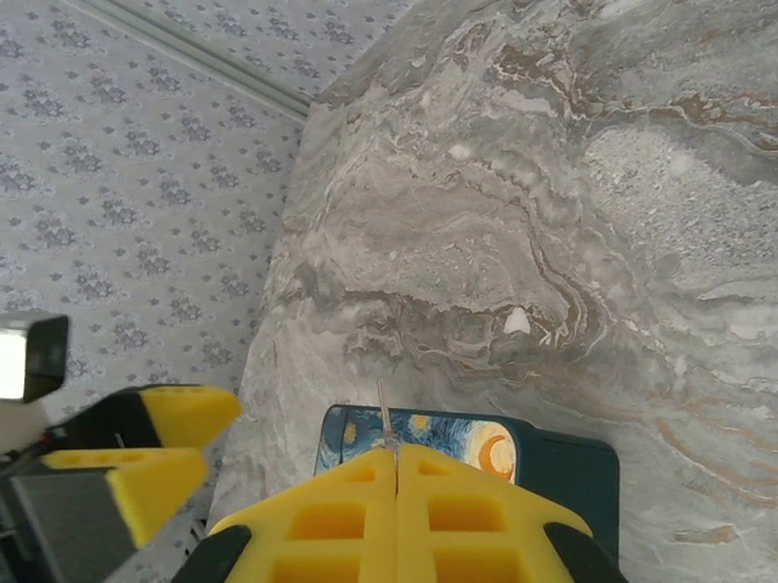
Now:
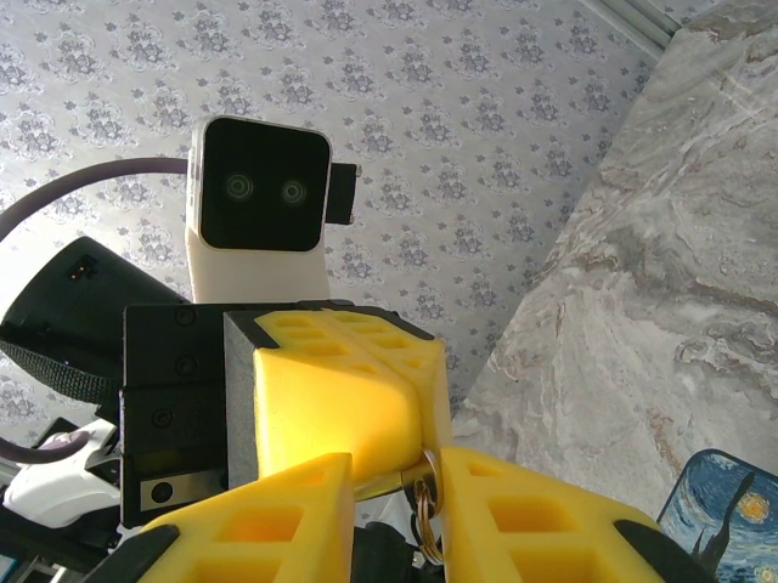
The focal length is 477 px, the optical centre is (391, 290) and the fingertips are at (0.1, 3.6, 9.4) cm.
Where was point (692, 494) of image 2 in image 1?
[326, 444]
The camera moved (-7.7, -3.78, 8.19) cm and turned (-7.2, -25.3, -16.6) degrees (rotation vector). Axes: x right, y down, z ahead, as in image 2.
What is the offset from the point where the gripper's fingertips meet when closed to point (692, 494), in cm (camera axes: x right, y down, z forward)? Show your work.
Same point in image 1: (326, 444)
Lens distortion: small
Corrected for the turn = (326, 444) rotated by (7.2, 25.3, 16.6) degrees = (504, 388)
Shift in x = 504 - 692 = -188 px
Pixels from centre = 504 - 391 = 113 px
Depth = (focal length × move right - pixels from centre × move ahead) / shift = (477 × (-7.7) - 113 × 8.19) / (-188) = (-3672.9 - 925.47) / (-188) = -4598.37 / (-188) = 24.5 cm
Right of the camera ≈ 15.7 cm
Down from the camera ≈ 10.6 cm
Offset = (right, down, depth) - fingertips = (15.7, 10.6, 24.5) - (0.1, 3.6, 9.4) = (15.6, 7.0, 15.1) cm
Between the fingers? no
